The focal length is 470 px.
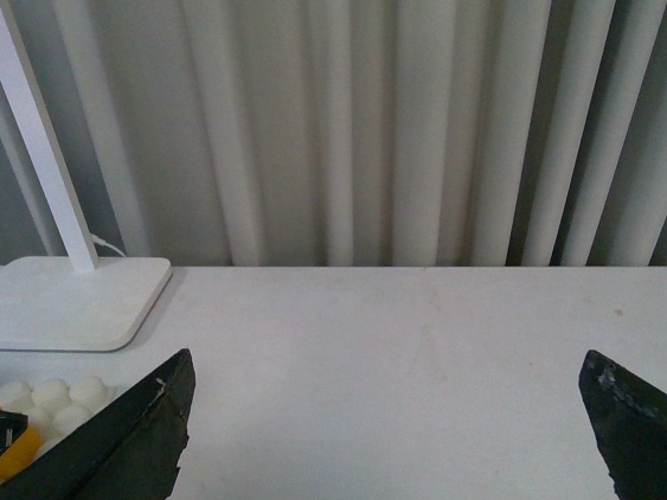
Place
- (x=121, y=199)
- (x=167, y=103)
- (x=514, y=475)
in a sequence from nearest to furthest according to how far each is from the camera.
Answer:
(x=514, y=475) < (x=167, y=103) < (x=121, y=199)

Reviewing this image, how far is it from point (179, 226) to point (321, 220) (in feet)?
0.647

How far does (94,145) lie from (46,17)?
0.140 metres

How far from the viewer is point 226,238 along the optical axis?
65.9 centimetres

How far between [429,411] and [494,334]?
0.131 meters

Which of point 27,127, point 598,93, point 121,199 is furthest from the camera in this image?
point 121,199

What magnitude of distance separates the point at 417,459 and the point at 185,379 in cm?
30.3

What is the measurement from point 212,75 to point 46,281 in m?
0.310

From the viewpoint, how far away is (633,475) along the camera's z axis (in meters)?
0.082

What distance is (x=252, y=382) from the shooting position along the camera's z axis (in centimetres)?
42.8

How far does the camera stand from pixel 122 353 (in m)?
0.466

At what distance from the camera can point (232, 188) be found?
59.0cm

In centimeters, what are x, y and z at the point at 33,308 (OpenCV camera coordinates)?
(-32.4, 6.3, 50.8)

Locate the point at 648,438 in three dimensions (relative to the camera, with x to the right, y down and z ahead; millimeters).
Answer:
(54, 32, 78)

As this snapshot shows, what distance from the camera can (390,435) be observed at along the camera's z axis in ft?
1.220

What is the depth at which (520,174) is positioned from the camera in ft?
1.889

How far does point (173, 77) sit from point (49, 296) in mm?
286

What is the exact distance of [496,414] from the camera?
387 mm

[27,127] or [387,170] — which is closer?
[27,127]

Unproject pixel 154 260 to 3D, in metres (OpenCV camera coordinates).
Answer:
(-0.223, 0.013, 0.590)

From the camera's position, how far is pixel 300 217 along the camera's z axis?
633 millimetres

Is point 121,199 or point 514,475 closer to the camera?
point 514,475

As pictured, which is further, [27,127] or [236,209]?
[236,209]
